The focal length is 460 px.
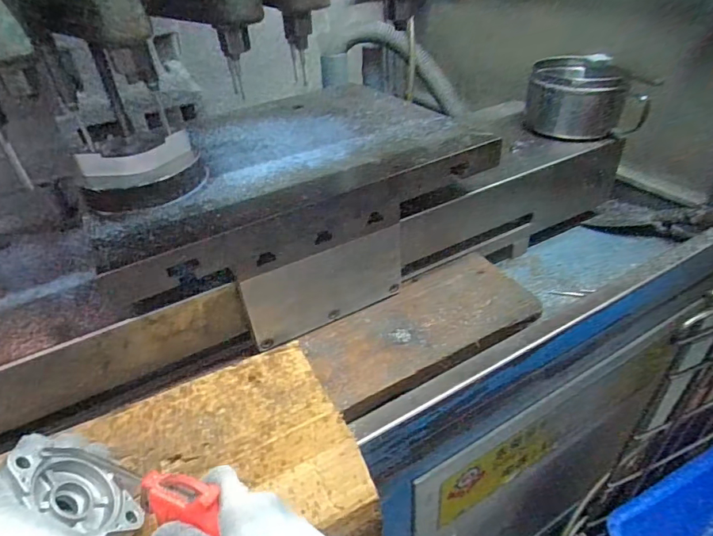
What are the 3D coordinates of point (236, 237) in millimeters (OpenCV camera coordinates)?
(-104, -26, 395)

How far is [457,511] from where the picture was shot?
1.963 feet

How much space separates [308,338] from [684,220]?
1.876ft

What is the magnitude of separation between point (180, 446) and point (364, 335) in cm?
20.7

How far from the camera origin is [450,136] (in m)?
0.518

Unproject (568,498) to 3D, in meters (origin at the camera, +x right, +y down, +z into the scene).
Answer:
(0.356, 0.386, 0.769)

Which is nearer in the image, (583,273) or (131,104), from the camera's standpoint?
(583,273)

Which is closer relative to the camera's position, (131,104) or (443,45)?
(131,104)

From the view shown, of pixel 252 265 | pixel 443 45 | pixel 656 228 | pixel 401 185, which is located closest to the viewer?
pixel 252 265

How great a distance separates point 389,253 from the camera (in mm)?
512

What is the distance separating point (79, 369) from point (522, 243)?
22.66 inches

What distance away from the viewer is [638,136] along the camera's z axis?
767mm

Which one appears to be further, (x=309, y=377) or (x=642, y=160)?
(x=642, y=160)

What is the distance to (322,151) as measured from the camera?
20.06 inches

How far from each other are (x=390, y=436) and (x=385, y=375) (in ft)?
0.207

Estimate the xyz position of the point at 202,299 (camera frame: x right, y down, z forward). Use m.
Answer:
(-0.145, 0.030, 0.433)

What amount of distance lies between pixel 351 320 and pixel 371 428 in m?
0.142

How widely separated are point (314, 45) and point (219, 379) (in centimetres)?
89.8

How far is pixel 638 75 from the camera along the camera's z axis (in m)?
0.593

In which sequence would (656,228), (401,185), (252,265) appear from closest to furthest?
(252,265) → (401,185) → (656,228)

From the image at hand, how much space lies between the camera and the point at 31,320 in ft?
1.358

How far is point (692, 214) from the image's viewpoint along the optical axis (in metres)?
0.649

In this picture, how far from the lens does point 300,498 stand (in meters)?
0.362
